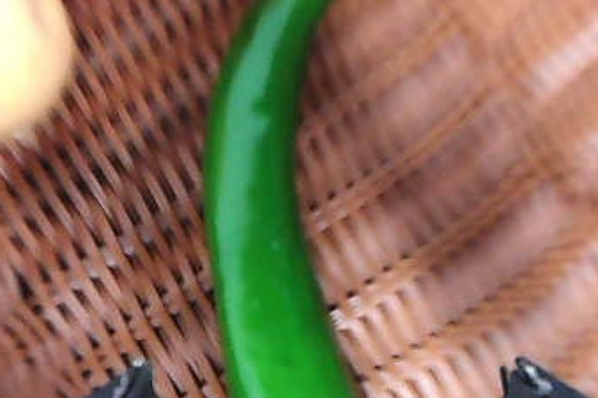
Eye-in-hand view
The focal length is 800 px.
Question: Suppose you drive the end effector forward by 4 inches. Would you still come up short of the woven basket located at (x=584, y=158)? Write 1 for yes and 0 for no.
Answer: 0

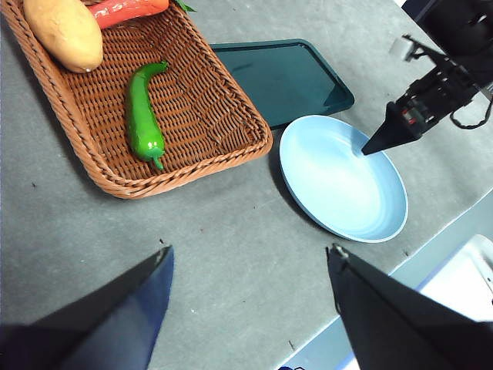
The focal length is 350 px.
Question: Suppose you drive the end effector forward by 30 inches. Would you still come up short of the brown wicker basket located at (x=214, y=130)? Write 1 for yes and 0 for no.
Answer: 0

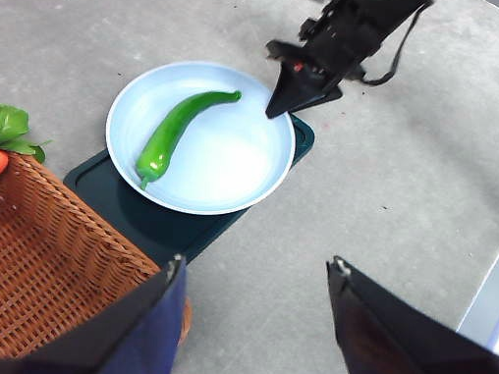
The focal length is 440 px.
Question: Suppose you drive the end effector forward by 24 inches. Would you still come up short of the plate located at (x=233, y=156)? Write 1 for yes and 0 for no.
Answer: 0

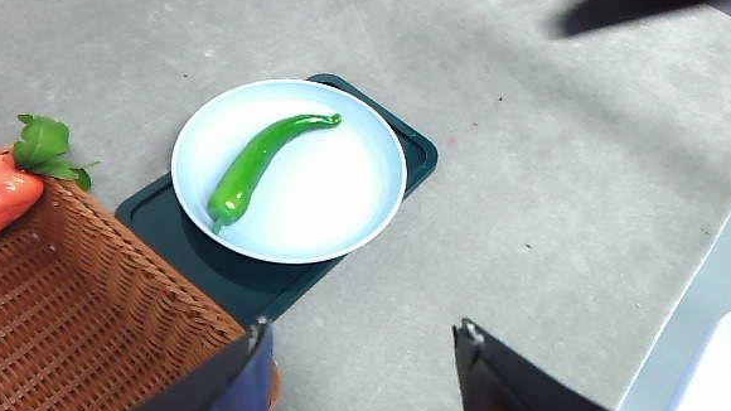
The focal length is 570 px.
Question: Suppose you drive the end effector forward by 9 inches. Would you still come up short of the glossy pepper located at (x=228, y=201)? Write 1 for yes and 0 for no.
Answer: 1

